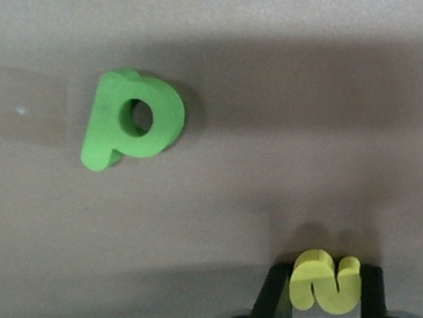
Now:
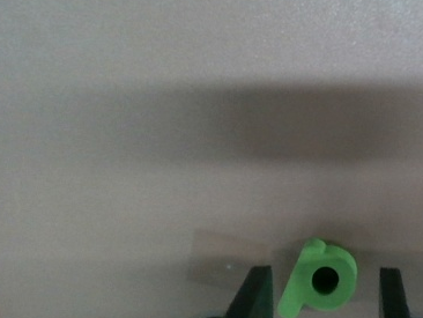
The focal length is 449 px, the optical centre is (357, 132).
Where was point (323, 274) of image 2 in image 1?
[138, 114]
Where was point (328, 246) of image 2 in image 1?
[140, 76]
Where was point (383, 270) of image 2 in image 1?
on the gripper
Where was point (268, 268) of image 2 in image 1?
on the gripper
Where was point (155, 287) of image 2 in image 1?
out of view
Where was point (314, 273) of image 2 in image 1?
[124, 110]
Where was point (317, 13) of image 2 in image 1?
out of view
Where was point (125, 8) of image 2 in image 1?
out of view
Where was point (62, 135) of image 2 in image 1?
out of view
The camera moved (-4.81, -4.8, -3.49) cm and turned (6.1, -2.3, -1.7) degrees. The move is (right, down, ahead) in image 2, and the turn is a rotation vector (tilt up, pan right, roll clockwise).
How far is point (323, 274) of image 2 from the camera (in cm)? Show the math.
Match in image 1: (138, 114)
Lens distortion: small
Corrected for the turn = (138, 114) rotated by (-6.1, 2.3, 1.7) degrees = (160, 156)
Disparity in x = 160 - 323 = -163 px
Pixels from centre = 160 - 357 = -197 px
Depth = (focal length * move right - pixels from centre * move ahead) / disparity = (449 * (-4.81) - (-197) * (-3.49)) / (-163) = (-2159.69 - 687.53) / (-163) = -2847.22 / (-163) = 17.5 cm
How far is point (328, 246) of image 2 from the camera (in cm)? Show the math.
Match in image 1: (140, 76)
Lens distortion: small
Corrected for the turn = (140, 76) rotated by (-6.1, 2.3, 1.7) degrees = (164, 119)
Disparity in x = 164 - 328 = -164 px
Pixels from centre = 164 - 357 = -193 px
Depth = (focal length * move right - pixels from centre * move ahead) / disparity = (449 * (-4.81) - (-193) * (-3.49)) / (-164) = (-2159.69 - 673.57) / (-164) = -2833.26 / (-164) = 17.3 cm
